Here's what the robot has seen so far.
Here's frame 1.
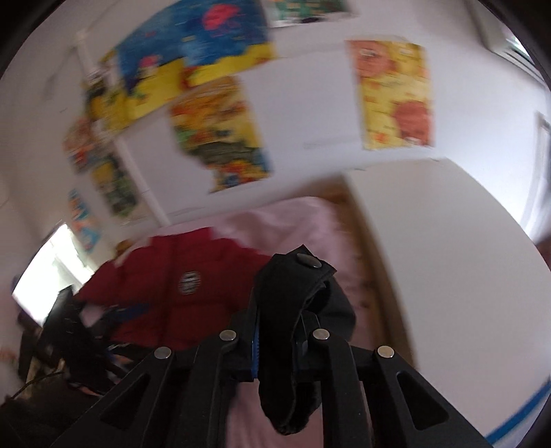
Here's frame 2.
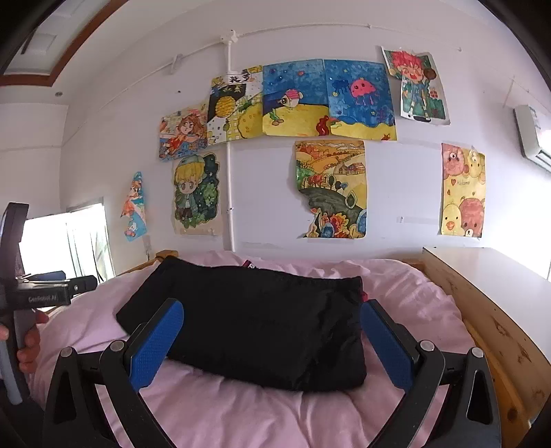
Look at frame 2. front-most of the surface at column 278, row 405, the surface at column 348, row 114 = surface at column 278, row 405
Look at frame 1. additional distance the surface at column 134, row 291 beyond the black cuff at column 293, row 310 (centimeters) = 43
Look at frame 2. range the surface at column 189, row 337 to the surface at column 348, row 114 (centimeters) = 79
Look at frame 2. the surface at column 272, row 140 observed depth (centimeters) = 71
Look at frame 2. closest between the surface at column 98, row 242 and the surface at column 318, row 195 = surface at column 318, row 195
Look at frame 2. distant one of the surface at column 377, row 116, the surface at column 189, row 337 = surface at column 377, row 116
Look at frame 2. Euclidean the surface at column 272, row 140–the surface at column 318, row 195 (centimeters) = 26
